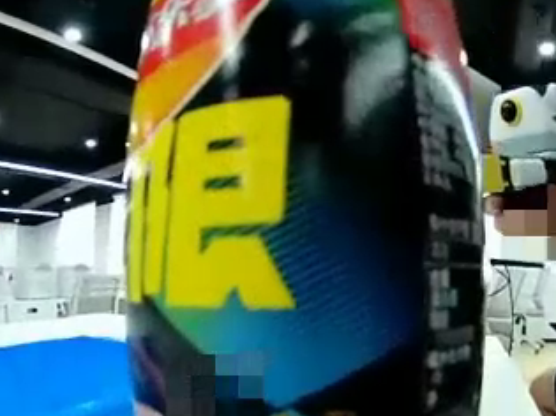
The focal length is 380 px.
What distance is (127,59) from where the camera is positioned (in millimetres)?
3061

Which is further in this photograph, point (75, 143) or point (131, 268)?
point (75, 143)

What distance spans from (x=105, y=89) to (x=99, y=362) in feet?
12.851

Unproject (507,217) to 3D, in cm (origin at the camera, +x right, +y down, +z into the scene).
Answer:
(20.1, -0.1, 28.6)

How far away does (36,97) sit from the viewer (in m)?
3.305

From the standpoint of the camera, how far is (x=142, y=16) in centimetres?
256.6

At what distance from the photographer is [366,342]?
4.0cm

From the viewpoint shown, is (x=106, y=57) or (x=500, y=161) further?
(x=106, y=57)

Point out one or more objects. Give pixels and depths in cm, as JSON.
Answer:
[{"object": "chip can", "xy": [297, 288], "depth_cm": 4.2}]

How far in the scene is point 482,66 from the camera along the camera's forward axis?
297.2 cm

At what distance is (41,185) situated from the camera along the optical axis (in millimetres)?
5429

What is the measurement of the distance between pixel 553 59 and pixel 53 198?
7024 millimetres

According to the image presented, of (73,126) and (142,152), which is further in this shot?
(73,126)

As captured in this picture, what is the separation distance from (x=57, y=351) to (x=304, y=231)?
291 millimetres

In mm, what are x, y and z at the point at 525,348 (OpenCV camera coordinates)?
(2338, 1210, 2763)

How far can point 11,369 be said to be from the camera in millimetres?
203

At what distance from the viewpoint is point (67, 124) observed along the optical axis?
4008 millimetres

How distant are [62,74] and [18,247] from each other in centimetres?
378.2
